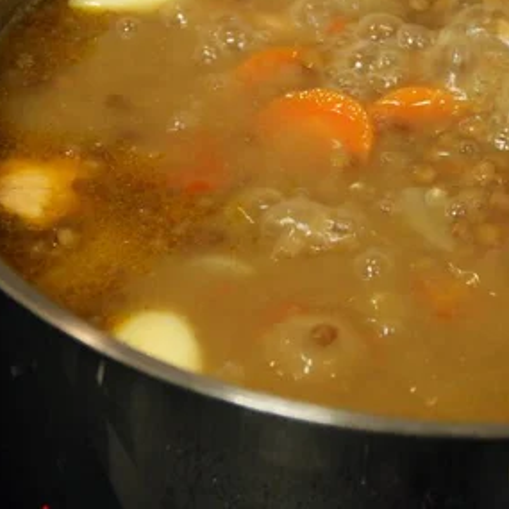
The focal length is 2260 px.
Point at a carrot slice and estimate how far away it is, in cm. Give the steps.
Location: (317, 122)
Edge pixels: (258, 116), (374, 131)
Apparent size = √((374 − 258)² + (131 − 116)²) = 117 px
True size ≈ 2.7 cm
Depth = focal length × true size ÷ apparent size = 2260 × 2.7 ÷ 117 = 52.2 cm
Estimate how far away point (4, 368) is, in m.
0.436
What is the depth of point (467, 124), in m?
0.523
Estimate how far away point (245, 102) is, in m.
0.528
